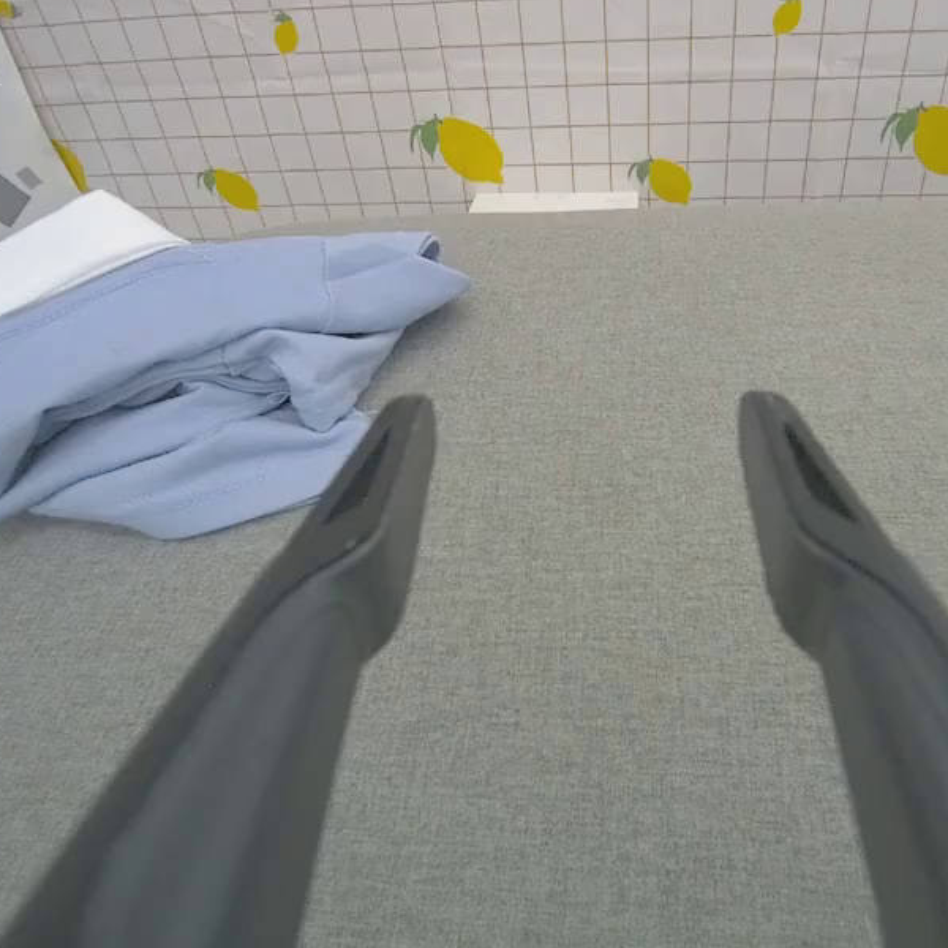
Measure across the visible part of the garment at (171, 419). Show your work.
Real size ~ 12.4 cm
Edges: (169, 536), (176, 239)
Size in pixels = sqrt((176 - 169)**2 + (536 - 239)**2) = 297 px
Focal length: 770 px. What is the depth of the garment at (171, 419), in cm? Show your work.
Distance from the camera = focal length * real size / size in pixels = 770 * 12.4 / 297 = 32.1 cm
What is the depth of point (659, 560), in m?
0.264
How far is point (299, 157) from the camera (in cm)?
102.4
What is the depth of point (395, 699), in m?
0.237
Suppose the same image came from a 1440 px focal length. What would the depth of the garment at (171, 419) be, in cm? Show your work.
Distance from the camera = focal length * real size / size in pixels = 1440 * 12.4 / 297 = 60.1 cm
